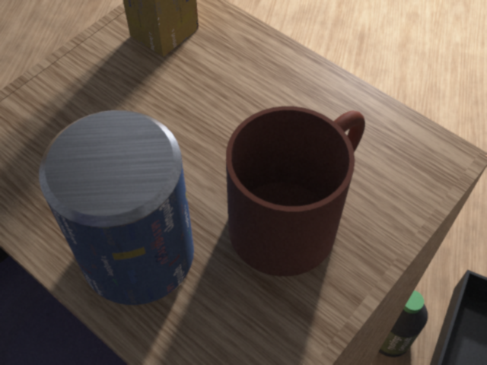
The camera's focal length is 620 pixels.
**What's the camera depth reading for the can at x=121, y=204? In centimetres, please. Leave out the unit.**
30.9

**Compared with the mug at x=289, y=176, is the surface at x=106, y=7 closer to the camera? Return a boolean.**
False

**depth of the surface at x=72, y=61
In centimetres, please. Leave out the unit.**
51.0

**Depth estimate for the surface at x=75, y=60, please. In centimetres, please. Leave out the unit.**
51.1

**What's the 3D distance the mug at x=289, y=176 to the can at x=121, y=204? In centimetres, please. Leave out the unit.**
15.7

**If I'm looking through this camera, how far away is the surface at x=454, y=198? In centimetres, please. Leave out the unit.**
43.9

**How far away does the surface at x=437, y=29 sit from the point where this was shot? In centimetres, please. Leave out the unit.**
140.1

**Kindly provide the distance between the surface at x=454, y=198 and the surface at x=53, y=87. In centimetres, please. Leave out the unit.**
31.7

